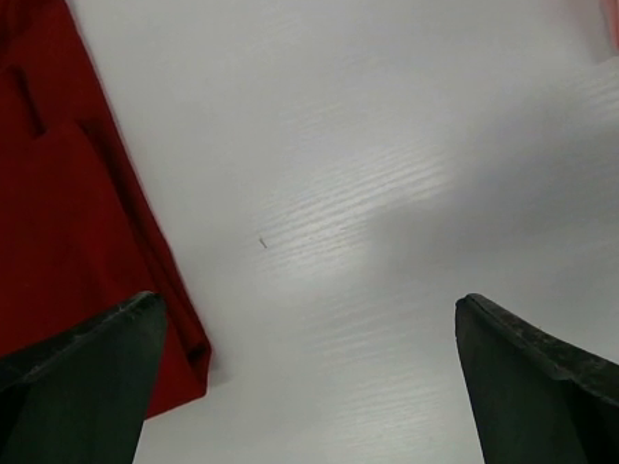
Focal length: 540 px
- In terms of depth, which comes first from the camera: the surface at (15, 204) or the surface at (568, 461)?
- It looks like the surface at (568, 461) is nearer.
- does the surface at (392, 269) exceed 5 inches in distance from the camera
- yes
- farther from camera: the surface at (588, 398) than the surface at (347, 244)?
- no
